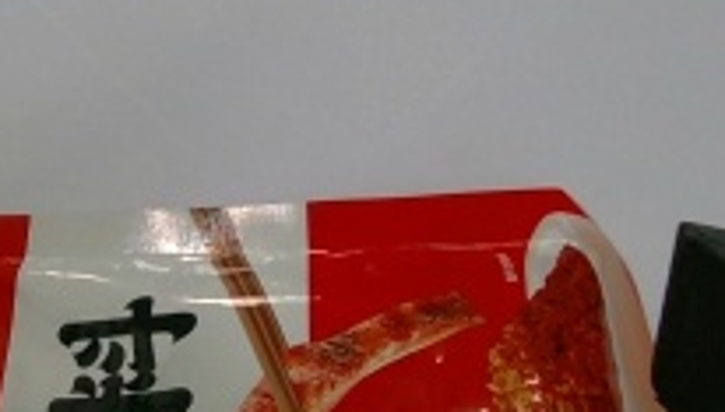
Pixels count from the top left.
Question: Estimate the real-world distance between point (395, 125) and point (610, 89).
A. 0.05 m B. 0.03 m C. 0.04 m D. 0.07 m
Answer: A

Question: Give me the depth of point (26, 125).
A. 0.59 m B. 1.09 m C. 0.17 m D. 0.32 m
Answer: C

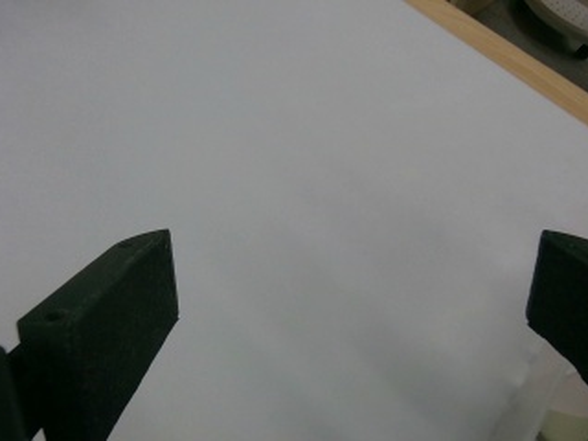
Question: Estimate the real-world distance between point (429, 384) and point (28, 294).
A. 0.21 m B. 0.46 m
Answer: A

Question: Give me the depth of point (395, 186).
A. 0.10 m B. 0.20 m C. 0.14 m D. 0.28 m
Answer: D

